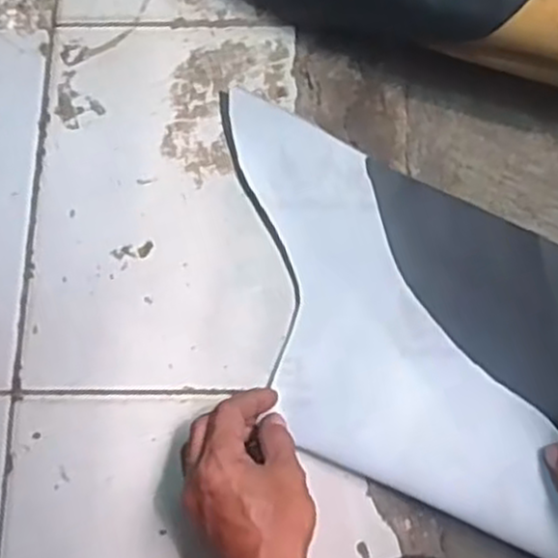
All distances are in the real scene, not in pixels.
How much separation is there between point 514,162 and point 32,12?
16.73 inches

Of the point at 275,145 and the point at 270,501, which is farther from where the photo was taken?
the point at 275,145

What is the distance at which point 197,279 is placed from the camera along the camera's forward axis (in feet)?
2.004

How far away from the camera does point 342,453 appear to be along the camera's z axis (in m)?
0.576

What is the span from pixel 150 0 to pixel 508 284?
1.242ft

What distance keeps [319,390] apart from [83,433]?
17.7cm

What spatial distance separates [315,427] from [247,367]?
0.222 feet

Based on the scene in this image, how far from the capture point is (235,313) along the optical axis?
1.981 feet

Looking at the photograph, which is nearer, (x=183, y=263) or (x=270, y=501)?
(x=270, y=501)

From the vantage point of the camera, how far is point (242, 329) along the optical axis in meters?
0.601

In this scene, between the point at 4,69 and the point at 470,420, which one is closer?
the point at 470,420

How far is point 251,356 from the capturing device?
59.7cm

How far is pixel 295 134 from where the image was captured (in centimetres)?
60.2

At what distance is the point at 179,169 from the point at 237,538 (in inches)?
11.02

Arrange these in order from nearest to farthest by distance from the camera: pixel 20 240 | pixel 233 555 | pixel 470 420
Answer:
pixel 233 555
pixel 470 420
pixel 20 240

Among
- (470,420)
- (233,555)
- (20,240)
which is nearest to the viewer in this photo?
(233,555)

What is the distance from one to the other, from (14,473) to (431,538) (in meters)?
0.311

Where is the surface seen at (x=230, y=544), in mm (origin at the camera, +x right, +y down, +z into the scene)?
(-26, 157, 492)

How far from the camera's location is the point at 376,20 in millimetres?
551

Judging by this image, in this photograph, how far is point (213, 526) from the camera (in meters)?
0.503

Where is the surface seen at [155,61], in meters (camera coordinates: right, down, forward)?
(-0.101, -0.181, 0.627)

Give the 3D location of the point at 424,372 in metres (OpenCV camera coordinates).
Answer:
(0.110, 0.069, 0.574)

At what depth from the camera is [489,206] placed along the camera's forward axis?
581mm
